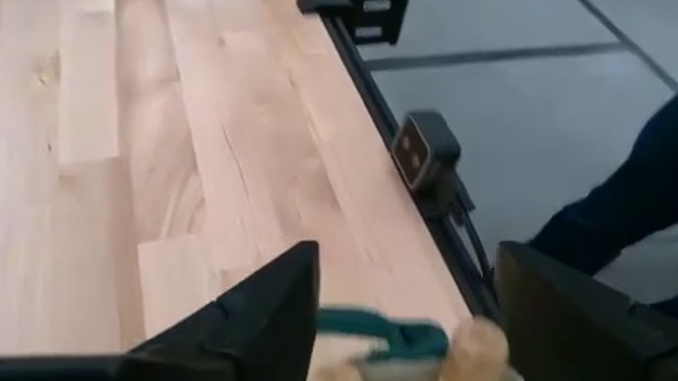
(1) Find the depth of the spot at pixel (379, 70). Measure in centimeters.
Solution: Approximately 182.6 cm
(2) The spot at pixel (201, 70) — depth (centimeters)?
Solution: Approximately 43.4 cm
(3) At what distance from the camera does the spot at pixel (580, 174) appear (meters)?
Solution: Approximately 1.614 m
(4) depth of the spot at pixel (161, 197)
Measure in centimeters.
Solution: Approximately 34.5 cm
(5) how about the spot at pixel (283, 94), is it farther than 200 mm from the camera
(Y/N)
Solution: Y
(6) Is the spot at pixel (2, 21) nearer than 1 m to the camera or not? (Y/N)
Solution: Y
